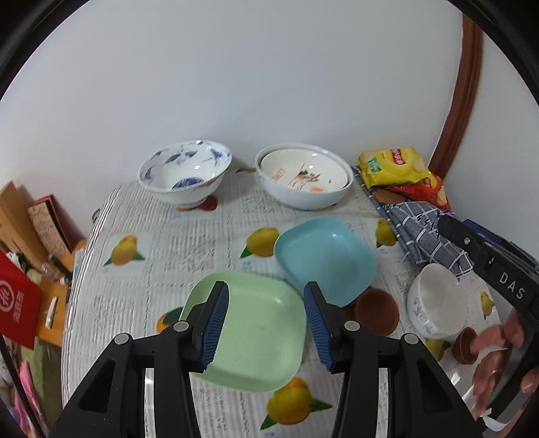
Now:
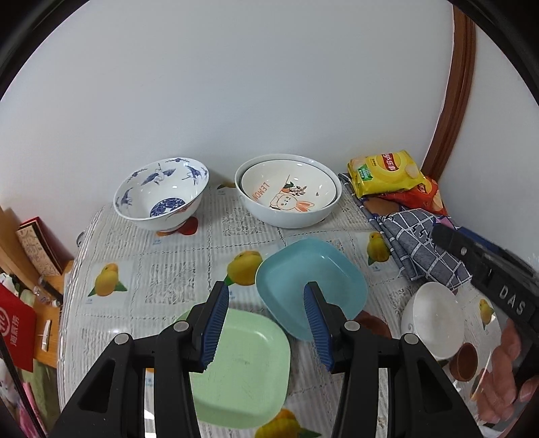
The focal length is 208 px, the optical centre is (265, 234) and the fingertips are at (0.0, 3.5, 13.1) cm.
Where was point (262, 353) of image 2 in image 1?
[279, 320]
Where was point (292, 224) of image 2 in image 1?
[307, 205]
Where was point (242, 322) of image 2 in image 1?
[259, 289]
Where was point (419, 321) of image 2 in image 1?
[423, 300]
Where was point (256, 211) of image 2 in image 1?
[274, 192]
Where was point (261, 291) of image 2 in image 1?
[278, 263]
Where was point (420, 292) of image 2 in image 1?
[424, 274]
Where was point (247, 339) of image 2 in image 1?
[264, 306]
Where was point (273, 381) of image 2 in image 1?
[288, 347]
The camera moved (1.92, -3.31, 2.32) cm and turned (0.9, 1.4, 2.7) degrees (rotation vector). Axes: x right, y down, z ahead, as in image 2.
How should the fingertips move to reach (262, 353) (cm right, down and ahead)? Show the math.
Same point in image 1: (279, 320)
Lens distortion: too large to triangulate
Depth by eye: about 21.6 cm
Right of the camera: about -0.4 cm
Down from the camera: about 14.0 cm
Offset = (right, down, depth) - fingertips = (-0.4, 14.0, 21.6) - (0.0, 3.5, 13.1) = (-0.4, 10.5, 8.5) cm
Between the fingers? no
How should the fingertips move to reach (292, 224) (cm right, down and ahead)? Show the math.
Same point in image 1: (307, 205)
Lens distortion: too large to triangulate
Depth by eye: about 33.4 cm
Right of the camera = (x - centre x) * depth / focal length = (292 - 265) * 33.4 / 208 = 4.3 cm
Down from the camera = (y - centre y) * depth / focal length = (224 - 234) * 33.4 / 208 = -1.6 cm
Offset = (right, down, depth) - fingertips = (4.3, -1.6, 33.4) - (0.0, 3.5, 13.1) = (4.3, -5.1, 20.3) cm
Between the fingers? no
